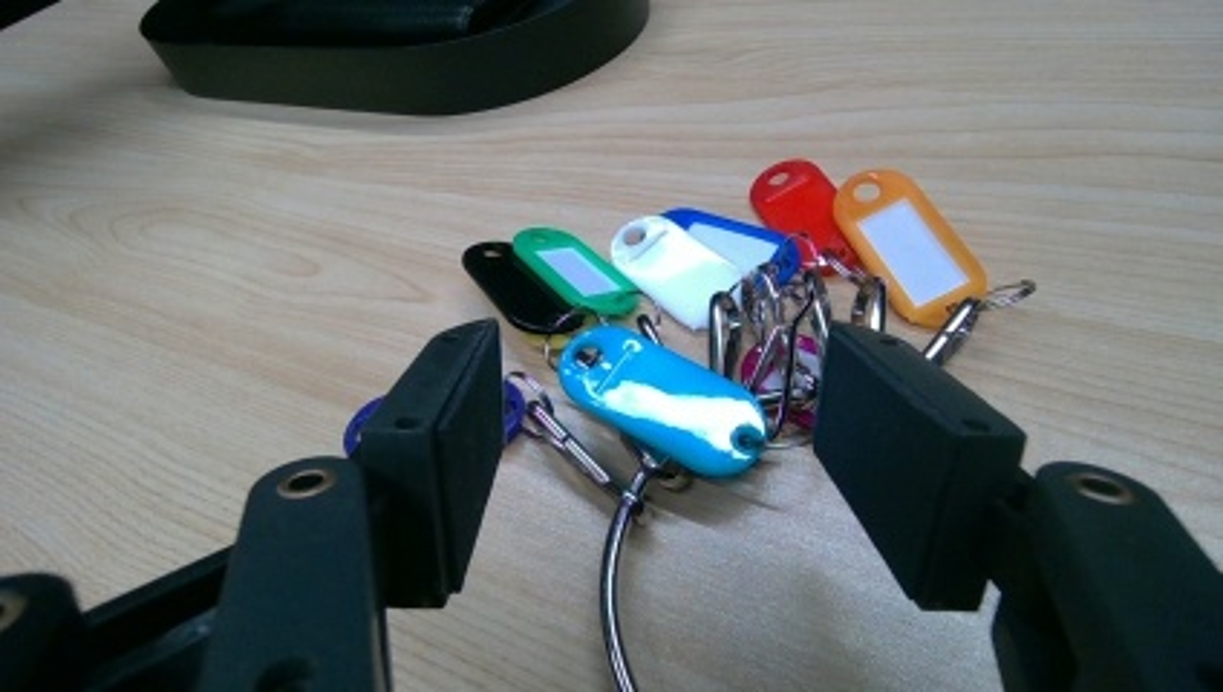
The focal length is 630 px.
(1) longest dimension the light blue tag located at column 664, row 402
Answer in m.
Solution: 0.047 m.
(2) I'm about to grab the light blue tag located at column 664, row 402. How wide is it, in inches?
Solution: Maybe 0.8 in.
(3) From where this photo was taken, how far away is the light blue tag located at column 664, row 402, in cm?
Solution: Its depth is about 13.2 cm.
